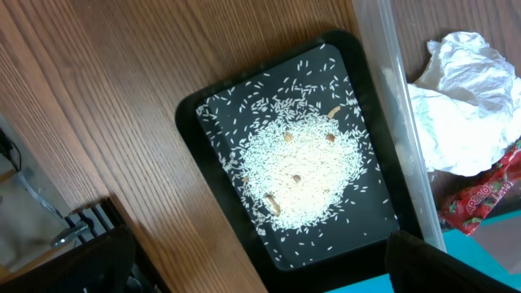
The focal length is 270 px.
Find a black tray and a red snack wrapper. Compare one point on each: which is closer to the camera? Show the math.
Black tray: at (362, 234), depth ≈ 33.3 cm
Red snack wrapper: at (467, 207), depth ≈ 27.0 cm
Compare the depths: 27.0 < 33.3
Closer: red snack wrapper
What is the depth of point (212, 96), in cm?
28.9
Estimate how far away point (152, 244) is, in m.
0.358
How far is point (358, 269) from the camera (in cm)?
32.3
